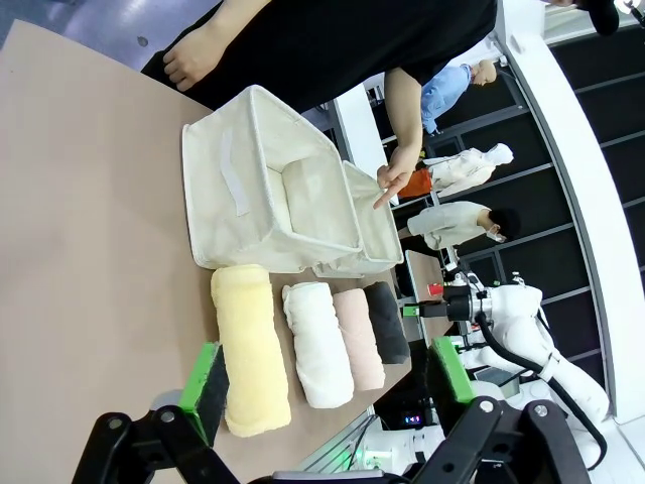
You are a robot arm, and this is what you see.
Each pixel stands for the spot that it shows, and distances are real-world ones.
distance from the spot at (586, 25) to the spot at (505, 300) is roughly 4.953 m
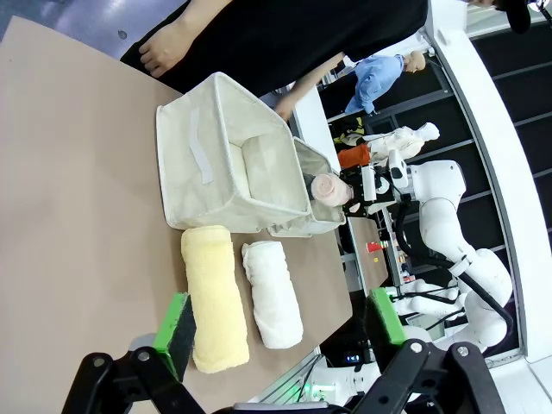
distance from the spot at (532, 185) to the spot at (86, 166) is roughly 4.687 m
